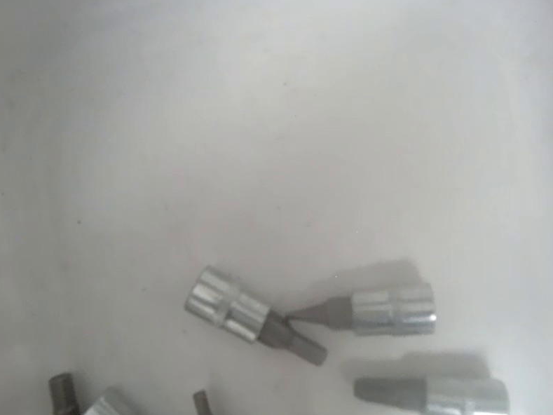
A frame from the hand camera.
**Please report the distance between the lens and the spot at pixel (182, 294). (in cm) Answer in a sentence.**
Looking through the camera, the spot at pixel (182, 294) is about 12.3 centimeters away.

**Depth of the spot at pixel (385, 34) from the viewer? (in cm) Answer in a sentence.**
Measured from the camera, the spot at pixel (385, 34) is 11.1 centimeters away.

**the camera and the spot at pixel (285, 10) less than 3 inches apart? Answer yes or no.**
no

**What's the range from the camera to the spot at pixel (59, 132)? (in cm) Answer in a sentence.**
The spot at pixel (59, 132) sits 12.1 centimeters from the camera.

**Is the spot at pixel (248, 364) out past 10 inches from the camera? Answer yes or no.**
no

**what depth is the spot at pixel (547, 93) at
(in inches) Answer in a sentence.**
The spot at pixel (547, 93) appears at a camera distance of 4.1 inches.

